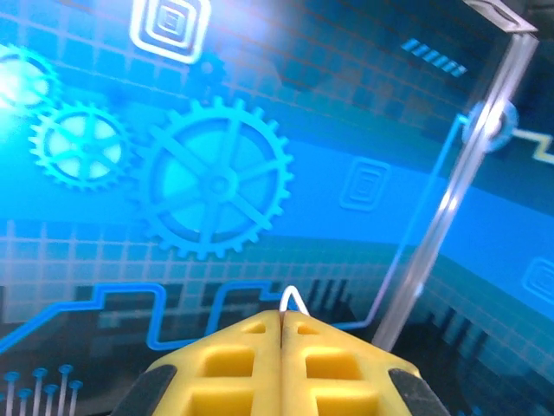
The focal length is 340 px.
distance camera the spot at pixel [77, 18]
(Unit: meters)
Close to 0.40 meters.
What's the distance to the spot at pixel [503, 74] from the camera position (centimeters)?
It's about 76 centimeters away.
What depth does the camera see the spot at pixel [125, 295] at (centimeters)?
Maybe 57 centimeters.
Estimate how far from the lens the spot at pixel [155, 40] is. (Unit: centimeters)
Close to 45 centimeters.
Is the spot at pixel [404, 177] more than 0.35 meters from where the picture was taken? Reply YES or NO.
YES.
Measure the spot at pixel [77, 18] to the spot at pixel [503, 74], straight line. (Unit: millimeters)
Approximately 841 millimeters.
